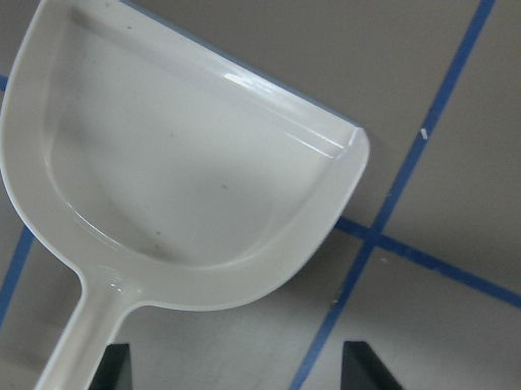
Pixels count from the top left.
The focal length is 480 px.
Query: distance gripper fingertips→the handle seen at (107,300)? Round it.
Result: around 18 centimetres
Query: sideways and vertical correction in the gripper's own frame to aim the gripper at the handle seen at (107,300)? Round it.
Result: left by 8 centimetres, then down by 3 centimetres
